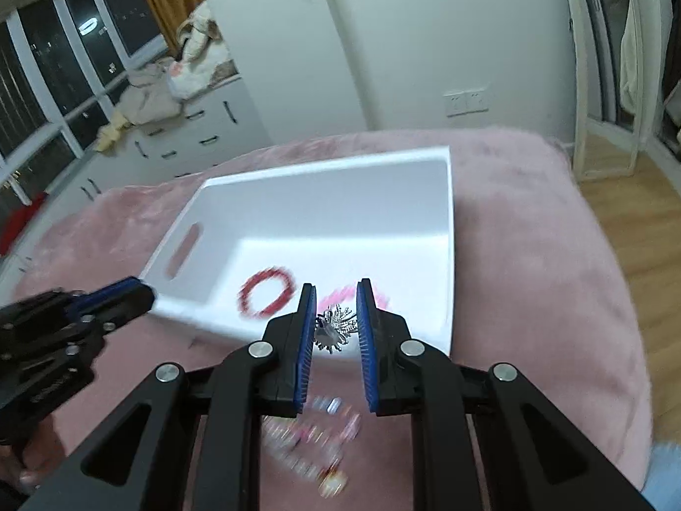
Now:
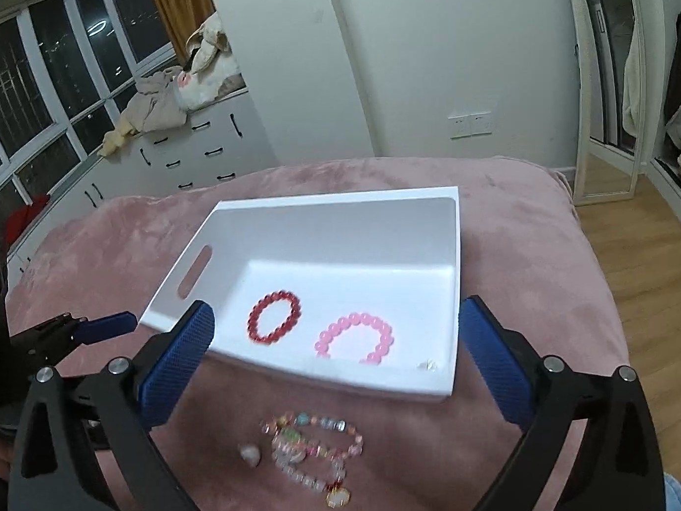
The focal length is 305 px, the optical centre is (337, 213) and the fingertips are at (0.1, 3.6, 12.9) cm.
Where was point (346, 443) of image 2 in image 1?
[342, 422]
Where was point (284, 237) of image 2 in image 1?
[273, 211]
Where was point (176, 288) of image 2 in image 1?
[164, 268]
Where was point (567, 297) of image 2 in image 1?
[571, 262]
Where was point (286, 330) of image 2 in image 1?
[279, 306]
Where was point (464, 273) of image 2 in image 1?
[461, 239]
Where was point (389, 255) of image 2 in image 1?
[382, 223]
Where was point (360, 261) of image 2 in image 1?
[353, 232]
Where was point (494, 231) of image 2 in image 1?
[491, 196]
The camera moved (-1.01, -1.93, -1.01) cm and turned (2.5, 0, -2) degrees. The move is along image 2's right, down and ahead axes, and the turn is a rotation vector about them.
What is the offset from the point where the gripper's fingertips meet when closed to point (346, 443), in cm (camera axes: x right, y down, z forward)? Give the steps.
In image 1: (342, 422)
Lens distortion: too large to triangulate
Depth by eye ≈ 20.6 cm
Right of the camera ≈ 0.8 cm
Down from the camera ≈ 19.7 cm
Offset = (right, down, depth) - fingertips = (0.8, 19.7, 20.6) - (0.1, 3.6, 12.9) = (0.7, 16.1, 7.7) cm
Between the fingers? no
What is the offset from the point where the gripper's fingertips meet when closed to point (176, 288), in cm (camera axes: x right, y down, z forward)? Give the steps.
In image 1: (164, 268)
Lens distortion: too large to triangulate
Depth by eye ≈ 29.6 cm
Right of the camera ≈ -17.8 cm
Down from the camera ≈ 8.3 cm
Offset = (right, down, depth) - fingertips = (-17.8, 8.3, 29.6) - (0.1, 3.6, 12.9) = (-17.9, 4.7, 16.7) cm
Between the fingers? no
